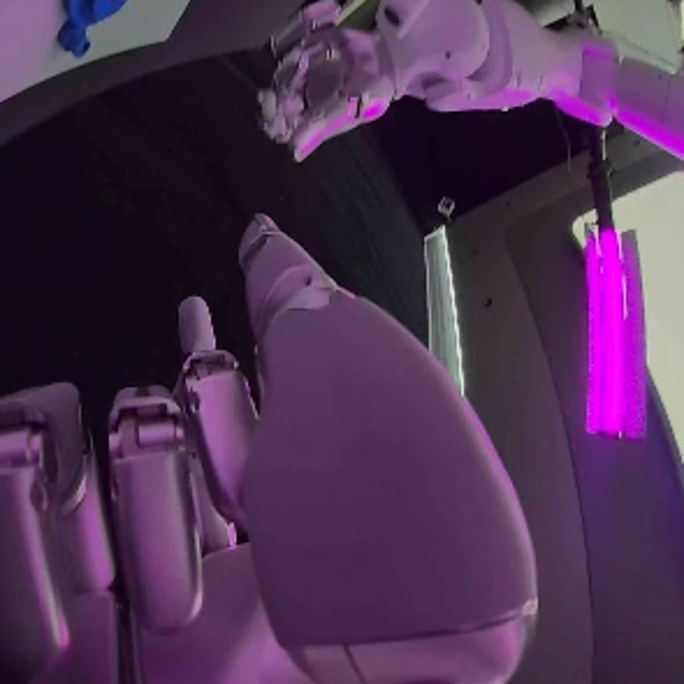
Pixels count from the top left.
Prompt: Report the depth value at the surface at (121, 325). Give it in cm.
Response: Around 50.8 cm.

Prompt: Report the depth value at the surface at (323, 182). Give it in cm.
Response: Around 146.0 cm.

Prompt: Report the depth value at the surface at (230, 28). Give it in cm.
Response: Around 38.8 cm.

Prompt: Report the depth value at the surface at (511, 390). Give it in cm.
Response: Around 170.5 cm.

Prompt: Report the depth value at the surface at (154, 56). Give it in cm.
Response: Around 28.2 cm.

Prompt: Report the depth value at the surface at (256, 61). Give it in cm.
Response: Around 127.8 cm.

